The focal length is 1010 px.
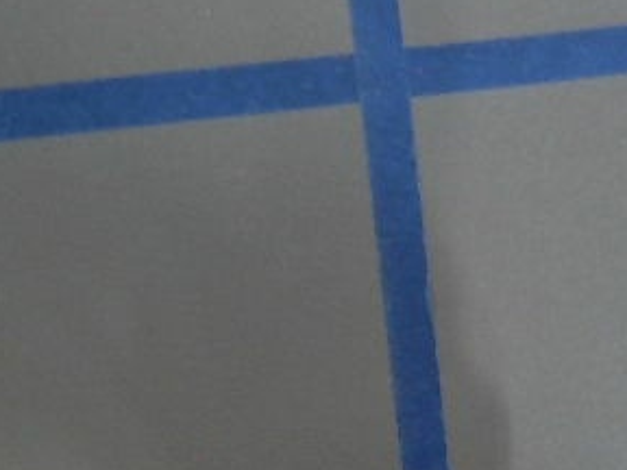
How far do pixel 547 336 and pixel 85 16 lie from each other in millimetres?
113

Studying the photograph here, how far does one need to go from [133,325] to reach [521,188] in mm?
84

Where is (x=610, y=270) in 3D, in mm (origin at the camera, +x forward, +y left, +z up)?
(207, -62, -8)

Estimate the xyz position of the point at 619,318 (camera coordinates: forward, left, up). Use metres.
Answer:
(0.208, -0.064, -0.018)

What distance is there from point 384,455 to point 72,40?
4.12 inches

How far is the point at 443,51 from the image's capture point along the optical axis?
0.20m

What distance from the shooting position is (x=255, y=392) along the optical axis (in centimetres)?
21.1

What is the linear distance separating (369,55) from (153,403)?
8.3cm

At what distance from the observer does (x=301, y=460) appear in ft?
0.69

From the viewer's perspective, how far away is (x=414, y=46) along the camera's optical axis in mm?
204

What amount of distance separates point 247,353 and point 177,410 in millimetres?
18

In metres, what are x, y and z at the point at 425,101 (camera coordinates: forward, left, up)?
(0.205, -0.023, 0.027)

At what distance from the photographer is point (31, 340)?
0.21 metres

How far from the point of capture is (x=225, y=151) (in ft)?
0.68

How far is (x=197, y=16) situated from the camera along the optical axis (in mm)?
204

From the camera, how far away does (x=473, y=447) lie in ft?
0.69

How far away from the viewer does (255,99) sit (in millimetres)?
205
